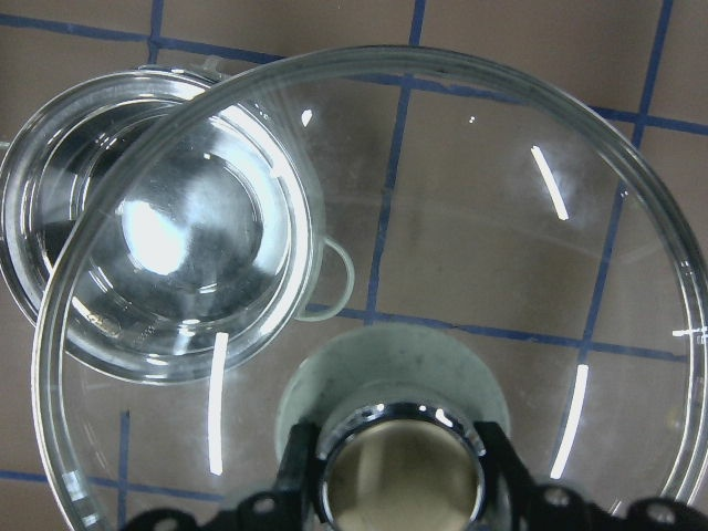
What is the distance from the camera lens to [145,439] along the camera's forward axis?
1.563 ft

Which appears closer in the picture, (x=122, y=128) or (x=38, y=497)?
(x=122, y=128)

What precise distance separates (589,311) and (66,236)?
50.6 cm

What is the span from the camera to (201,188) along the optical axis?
1.414 ft

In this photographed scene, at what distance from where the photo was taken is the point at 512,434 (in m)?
0.567

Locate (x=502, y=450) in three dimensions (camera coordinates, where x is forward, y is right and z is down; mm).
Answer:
(135, 37, 50)

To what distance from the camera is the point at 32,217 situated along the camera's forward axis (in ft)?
1.303

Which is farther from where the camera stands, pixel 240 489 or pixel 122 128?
pixel 240 489

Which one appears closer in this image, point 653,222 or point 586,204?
point 653,222

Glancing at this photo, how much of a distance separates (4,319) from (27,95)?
22.9 centimetres

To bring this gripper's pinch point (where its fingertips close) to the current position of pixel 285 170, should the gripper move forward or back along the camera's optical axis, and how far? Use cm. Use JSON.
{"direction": "forward", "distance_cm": 23.5}

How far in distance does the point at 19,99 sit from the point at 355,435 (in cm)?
52.6

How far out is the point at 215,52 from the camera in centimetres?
48.2

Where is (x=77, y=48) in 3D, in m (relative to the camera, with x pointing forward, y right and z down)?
(0.479, -0.266, -0.202)

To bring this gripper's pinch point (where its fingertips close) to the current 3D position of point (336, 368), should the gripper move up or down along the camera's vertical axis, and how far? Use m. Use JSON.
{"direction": "up", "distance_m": 0.030}

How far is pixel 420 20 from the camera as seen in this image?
0.482 m

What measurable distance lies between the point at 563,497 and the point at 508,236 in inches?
17.18

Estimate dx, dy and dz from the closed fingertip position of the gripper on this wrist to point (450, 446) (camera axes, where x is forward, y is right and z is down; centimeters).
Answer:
(-3.5, 1.1, -1.5)

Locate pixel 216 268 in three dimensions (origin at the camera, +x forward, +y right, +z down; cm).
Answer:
(45.2, -12.8, 0.5)

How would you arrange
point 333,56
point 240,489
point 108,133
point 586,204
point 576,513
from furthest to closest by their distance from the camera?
point 586,204, point 240,489, point 108,133, point 333,56, point 576,513

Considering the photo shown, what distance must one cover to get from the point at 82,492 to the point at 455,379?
5.61 inches

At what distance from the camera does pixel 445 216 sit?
0.520 meters

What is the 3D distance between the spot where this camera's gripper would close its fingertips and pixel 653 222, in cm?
12.2

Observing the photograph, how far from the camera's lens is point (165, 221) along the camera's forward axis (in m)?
0.437

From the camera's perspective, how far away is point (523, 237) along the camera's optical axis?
0.525 meters

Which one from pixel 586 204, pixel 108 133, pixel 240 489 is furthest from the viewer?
pixel 586 204

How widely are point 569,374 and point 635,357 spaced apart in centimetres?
7.3
